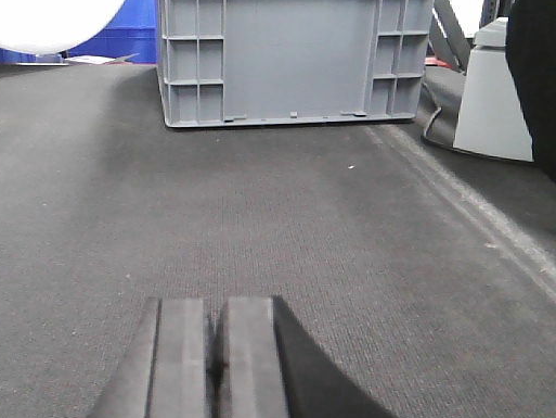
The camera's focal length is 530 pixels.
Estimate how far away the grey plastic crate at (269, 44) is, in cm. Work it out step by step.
Real span ≈ 39.0 cm
Endpoints: (159, 47), (427, 41)
Span in the image = √((427 - 159)² + (47 - 41)²) = 268 px
Distance from the camera = focal length · real span / span in the image = 530 · 39.0 / 268 = 77.1 cm
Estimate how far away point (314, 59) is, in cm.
78.9
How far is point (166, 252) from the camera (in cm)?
46.9
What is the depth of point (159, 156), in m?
0.70
